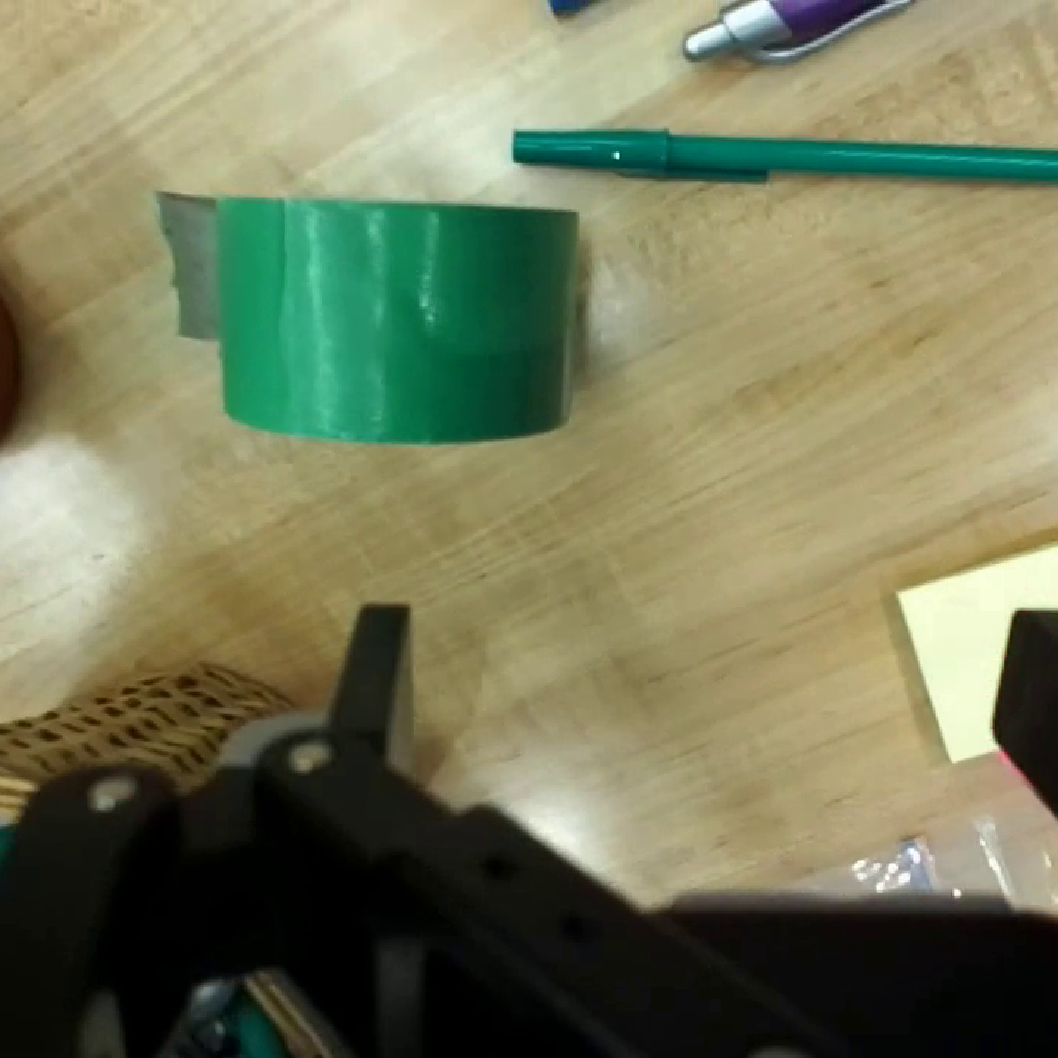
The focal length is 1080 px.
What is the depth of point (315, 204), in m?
0.21
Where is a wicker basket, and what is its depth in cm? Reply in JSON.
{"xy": [115, 728], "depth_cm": 26.7}
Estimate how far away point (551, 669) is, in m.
0.32
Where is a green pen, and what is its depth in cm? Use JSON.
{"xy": [832, 155], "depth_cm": 26.6}
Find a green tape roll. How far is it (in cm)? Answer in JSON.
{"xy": [398, 321], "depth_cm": 21.3}
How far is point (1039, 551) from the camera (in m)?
0.29
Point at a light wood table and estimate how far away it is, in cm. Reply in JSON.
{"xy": [717, 516], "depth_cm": 30.3}
